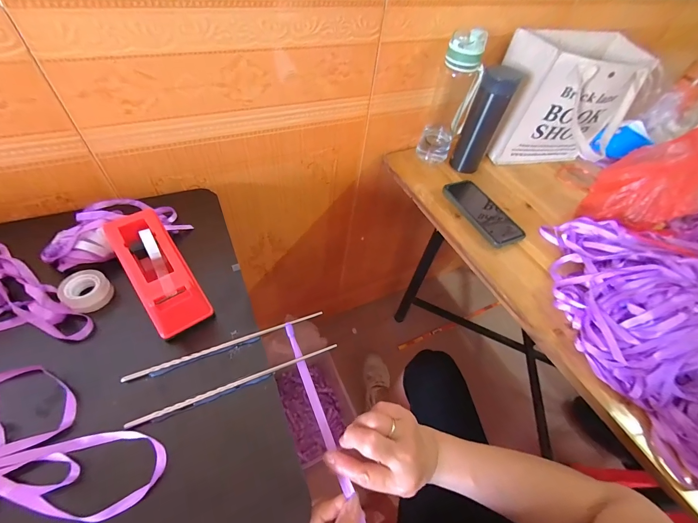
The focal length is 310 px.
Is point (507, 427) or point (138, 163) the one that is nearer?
point (138, 163)

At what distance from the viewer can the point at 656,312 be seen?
0.403 m

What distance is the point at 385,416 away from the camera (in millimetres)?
321

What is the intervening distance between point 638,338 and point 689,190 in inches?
11.84

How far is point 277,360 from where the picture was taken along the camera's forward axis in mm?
980

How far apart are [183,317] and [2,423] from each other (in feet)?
0.592

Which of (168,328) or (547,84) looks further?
(547,84)

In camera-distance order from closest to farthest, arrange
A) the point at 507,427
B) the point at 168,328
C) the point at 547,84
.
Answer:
the point at 168,328
the point at 547,84
the point at 507,427

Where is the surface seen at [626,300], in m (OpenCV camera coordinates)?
(0.384, 0.054, 0.431)

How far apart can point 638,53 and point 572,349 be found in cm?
57.9

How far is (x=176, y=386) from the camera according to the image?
33.7 cm

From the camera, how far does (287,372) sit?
105.0cm

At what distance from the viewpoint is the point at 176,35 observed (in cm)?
39.3

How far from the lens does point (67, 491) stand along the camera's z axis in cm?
27.6

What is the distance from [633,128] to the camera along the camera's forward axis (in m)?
0.744

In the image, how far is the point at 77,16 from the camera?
1.127 feet

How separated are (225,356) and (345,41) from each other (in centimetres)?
49.4

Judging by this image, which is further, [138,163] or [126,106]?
[138,163]

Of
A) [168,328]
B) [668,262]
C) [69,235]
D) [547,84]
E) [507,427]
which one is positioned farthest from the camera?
[507,427]

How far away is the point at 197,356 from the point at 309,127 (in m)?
0.427

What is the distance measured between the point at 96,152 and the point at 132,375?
33.2cm

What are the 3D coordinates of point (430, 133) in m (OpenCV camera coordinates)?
(0.172, -0.268, 0.654)

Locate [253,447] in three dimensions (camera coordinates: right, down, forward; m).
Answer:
(-0.094, 0.182, 0.304)
